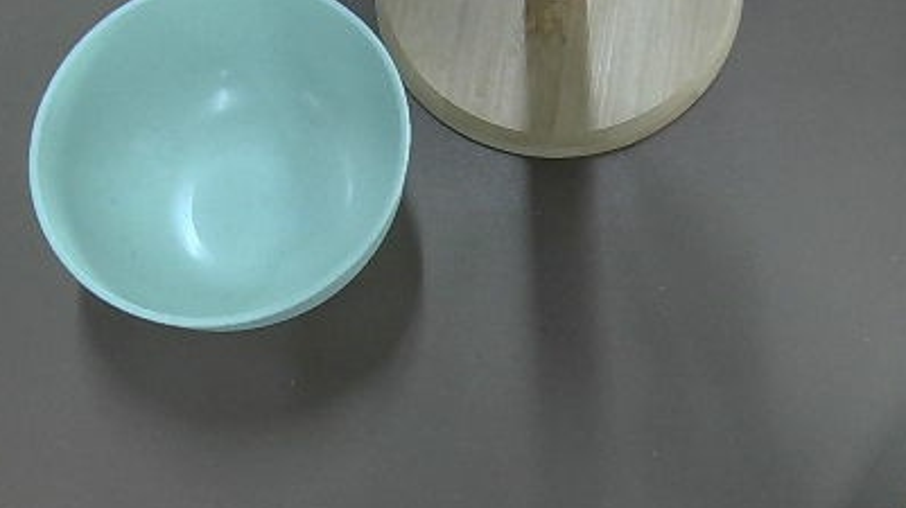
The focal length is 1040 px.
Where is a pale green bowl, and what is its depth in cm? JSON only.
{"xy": [222, 145], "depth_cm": 41.6}
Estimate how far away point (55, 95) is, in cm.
37.3
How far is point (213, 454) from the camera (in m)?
0.397
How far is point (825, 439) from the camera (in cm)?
38.7
